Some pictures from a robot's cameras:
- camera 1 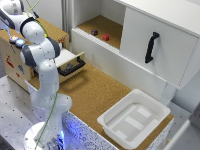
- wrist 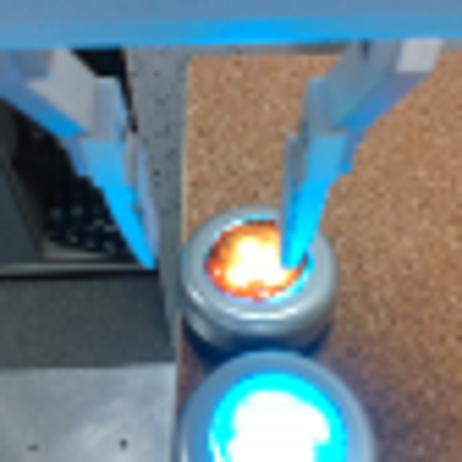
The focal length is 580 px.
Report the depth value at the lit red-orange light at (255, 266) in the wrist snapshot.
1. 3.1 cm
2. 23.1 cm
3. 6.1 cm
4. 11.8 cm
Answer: 2
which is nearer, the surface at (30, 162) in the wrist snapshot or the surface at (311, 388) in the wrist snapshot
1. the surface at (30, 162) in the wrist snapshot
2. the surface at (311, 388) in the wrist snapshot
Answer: 2
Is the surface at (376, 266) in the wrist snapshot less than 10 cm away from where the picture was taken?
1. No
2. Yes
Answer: 1
